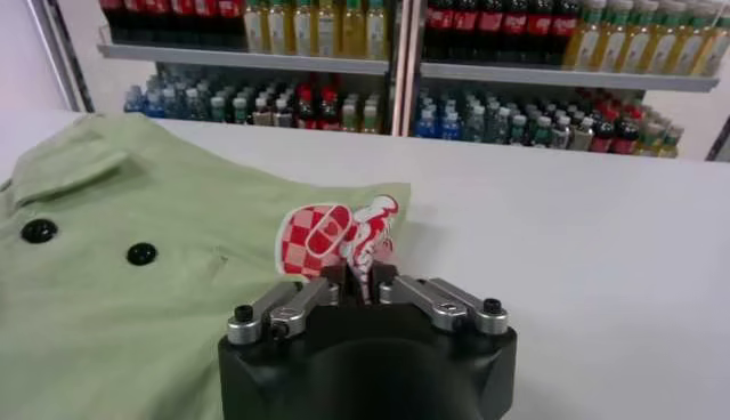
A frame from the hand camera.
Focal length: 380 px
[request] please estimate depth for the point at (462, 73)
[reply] roughly 1.130 meters
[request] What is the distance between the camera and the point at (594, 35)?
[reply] roughly 1.088 meters
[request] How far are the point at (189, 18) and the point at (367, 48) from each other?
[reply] roughly 0.544 meters
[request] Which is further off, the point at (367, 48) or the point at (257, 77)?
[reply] the point at (257, 77)
